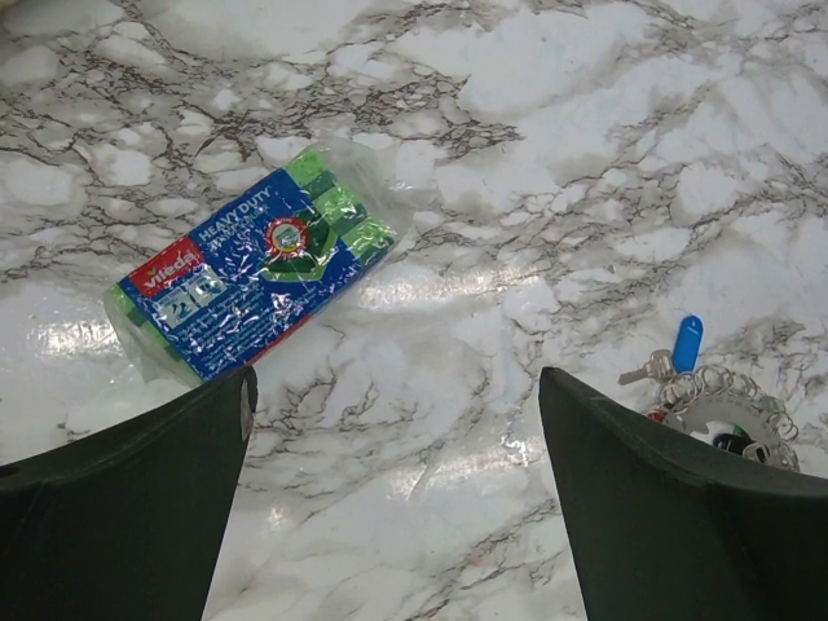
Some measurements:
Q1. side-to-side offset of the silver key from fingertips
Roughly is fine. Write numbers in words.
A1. One hundred ninety-four millimetres to the right.

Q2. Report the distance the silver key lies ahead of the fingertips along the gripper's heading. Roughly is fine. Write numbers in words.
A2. One hundred thirty-seven millimetres.

